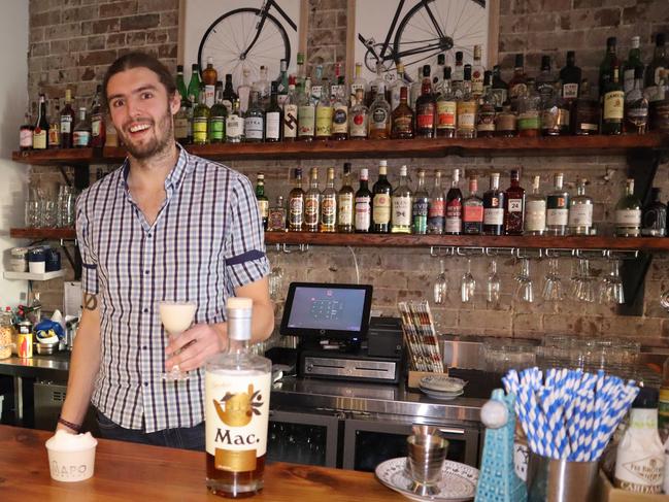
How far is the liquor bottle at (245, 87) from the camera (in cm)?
320.3
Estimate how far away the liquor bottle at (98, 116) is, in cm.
324.2
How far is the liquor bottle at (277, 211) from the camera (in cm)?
298.8
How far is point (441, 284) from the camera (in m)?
2.961
